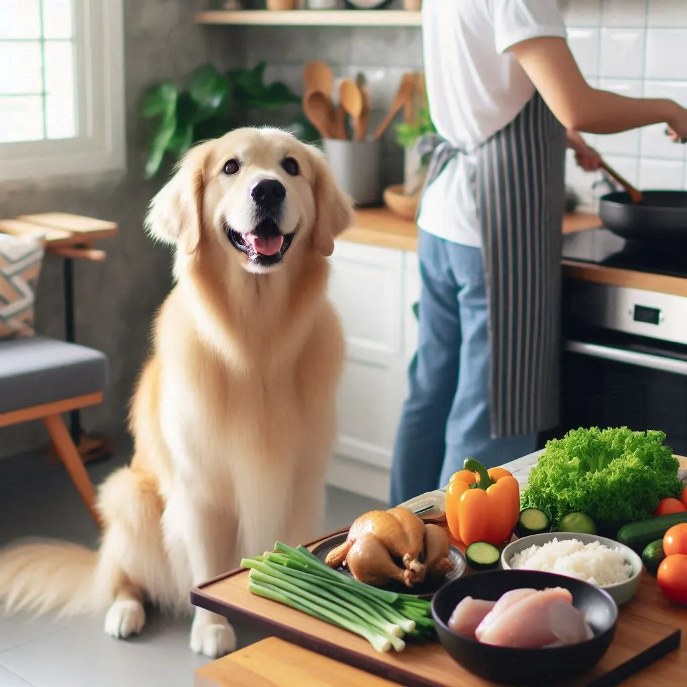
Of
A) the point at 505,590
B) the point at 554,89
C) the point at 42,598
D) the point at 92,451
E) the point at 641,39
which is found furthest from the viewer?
the point at 92,451

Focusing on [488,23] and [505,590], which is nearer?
[505,590]

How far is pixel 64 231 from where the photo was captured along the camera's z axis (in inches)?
137

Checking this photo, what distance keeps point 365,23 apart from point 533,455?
217 centimetres

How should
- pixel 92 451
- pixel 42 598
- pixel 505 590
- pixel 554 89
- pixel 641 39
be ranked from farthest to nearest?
pixel 92 451 > pixel 641 39 > pixel 42 598 > pixel 554 89 > pixel 505 590

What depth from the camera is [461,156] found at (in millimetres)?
2564

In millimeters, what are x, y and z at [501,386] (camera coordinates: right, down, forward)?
(381, 104, 2543)

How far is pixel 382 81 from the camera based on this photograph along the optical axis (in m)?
3.82

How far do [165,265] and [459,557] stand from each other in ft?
10.3

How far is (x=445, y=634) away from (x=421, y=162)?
2564 mm

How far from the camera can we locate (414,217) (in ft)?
11.3

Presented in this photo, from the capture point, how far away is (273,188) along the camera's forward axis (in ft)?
6.71

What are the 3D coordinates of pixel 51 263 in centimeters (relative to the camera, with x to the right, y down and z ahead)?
(-106, -29, 385)

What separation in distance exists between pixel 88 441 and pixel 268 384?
180 centimetres

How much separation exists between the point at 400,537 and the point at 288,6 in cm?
296

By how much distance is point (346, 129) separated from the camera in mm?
3896

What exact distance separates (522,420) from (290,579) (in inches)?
57.8

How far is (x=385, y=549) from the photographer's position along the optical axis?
47.1 inches

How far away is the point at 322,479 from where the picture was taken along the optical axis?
241cm

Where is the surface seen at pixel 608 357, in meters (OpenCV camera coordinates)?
(0.66, 0.04, 2.61)

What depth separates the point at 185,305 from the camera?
2.27m

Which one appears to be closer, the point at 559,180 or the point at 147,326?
the point at 559,180

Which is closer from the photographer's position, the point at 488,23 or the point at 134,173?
the point at 488,23
